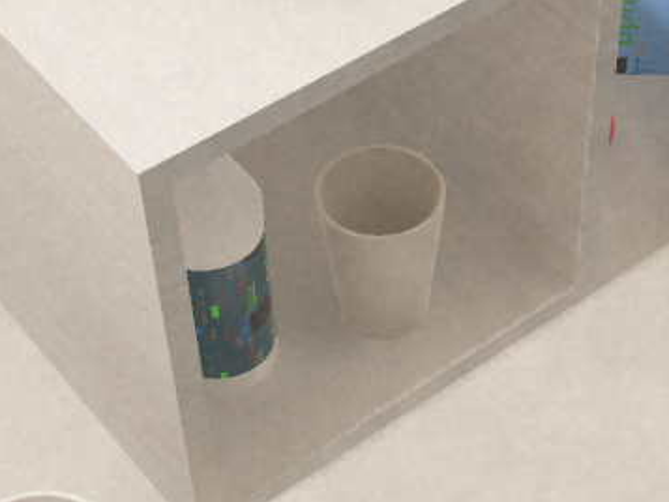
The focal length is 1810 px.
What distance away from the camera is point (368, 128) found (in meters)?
1.124

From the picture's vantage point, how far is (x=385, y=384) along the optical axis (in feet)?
3.249

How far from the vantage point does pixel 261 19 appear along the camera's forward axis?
801 millimetres

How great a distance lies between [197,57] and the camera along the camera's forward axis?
30.95 inches

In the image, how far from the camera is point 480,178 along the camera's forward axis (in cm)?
106.3

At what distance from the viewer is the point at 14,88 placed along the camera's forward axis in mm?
826
